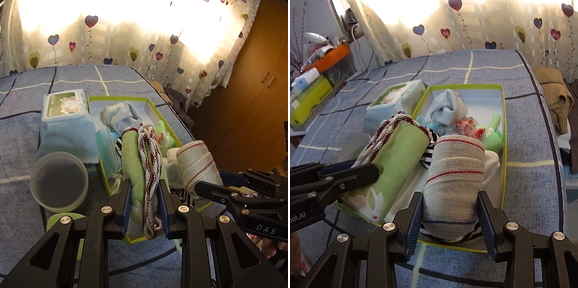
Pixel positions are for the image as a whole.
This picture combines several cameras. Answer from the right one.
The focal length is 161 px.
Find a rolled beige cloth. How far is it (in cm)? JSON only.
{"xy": [456, 175], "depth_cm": 11.0}
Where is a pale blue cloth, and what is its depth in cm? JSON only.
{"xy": [447, 106], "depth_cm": 23.8}
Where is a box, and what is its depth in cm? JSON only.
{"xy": [503, 128], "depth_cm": 22.0}
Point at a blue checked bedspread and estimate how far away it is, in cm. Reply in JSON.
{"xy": [530, 159], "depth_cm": 20.7}
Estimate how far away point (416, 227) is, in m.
0.09
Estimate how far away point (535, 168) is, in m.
0.20
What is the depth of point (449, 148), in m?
0.12
